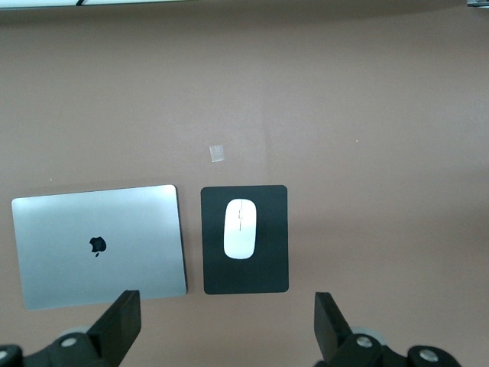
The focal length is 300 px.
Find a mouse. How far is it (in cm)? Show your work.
Position in the image: (240, 219)
Edges: (239, 258), (241, 199)
Size in pixels = √((241 − 239)² + (258 − 199)²) = 59 px
True size ≈ 11.0 cm
Depth = focal length × true size / size in pixels = 300 × 11.0 / 59 = 55.9 cm
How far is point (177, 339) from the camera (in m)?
0.571
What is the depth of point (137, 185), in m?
0.554
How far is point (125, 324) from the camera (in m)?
0.134
